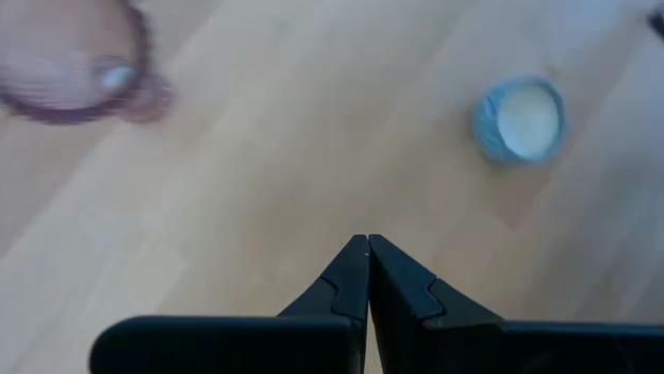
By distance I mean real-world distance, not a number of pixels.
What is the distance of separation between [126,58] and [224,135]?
0.079 meters

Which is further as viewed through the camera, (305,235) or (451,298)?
(305,235)

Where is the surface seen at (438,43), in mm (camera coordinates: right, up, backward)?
(82, 110, -262)

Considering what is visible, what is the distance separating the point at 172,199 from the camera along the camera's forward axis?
230 millimetres

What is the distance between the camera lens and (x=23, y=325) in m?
0.215

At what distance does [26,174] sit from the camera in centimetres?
21.4

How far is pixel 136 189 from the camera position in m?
0.226

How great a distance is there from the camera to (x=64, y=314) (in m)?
0.219

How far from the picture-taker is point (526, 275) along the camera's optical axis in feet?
0.921

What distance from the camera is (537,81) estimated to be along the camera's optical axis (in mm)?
239

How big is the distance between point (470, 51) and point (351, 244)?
0.235 metres

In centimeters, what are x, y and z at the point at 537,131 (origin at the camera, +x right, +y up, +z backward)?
(14.9, 4.1, -24.6)

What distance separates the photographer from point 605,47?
0.290m

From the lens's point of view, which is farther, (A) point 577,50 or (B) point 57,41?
(A) point 577,50

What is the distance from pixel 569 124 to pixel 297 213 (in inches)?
9.47

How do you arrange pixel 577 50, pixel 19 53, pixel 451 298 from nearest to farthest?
pixel 451 298
pixel 19 53
pixel 577 50

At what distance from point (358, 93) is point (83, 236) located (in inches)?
8.27

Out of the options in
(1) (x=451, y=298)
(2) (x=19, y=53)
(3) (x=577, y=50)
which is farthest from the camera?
(3) (x=577, y=50)

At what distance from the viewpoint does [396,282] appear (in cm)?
7.2

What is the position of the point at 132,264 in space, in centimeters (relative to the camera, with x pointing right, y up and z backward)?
(-13.4, -5.2, -22.6)

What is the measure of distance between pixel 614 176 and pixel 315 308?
344 mm

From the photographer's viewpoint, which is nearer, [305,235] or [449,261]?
[305,235]
